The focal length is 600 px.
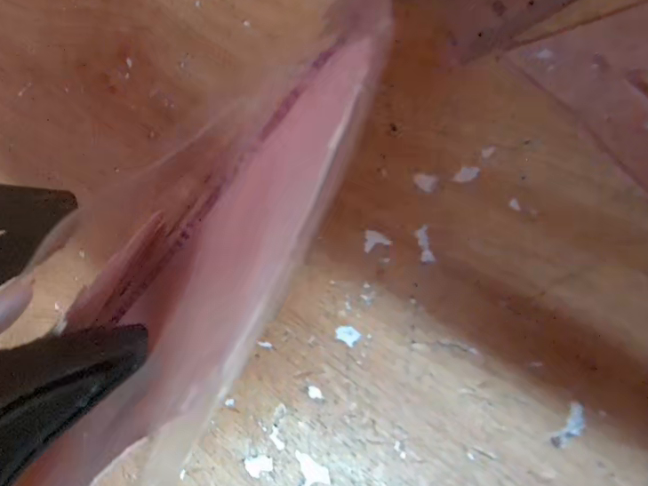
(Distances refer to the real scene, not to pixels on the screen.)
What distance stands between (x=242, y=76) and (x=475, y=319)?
8.0cm

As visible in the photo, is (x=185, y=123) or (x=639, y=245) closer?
(x=639, y=245)

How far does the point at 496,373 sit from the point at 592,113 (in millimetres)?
53

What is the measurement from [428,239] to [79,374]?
3.33 inches

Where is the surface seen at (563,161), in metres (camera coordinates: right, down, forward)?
(0.044, -0.016, 0.140)

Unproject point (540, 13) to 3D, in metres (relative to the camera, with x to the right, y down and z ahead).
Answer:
(0.041, -0.044, 0.140)

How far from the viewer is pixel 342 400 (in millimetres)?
160

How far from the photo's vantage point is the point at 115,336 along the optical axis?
0.137 m

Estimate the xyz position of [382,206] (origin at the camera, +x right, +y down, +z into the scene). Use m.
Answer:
(0.012, -0.008, 0.154)

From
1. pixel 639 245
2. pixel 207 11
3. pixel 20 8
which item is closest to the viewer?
pixel 639 245

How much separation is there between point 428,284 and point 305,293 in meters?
0.030

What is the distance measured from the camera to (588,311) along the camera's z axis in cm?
14.0

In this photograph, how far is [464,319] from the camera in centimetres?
14.8

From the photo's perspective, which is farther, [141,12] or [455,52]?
[141,12]

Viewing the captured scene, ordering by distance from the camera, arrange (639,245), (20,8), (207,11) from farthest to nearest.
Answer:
(20,8)
(207,11)
(639,245)

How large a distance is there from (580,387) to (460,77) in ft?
0.208

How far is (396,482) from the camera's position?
0.511 ft

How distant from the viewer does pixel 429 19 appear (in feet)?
0.484

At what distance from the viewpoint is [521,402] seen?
14.5cm

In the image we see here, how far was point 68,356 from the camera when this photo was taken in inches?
4.89

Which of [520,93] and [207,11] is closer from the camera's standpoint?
[520,93]

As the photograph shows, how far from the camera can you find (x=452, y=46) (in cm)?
14.6

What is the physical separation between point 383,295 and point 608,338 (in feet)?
0.138
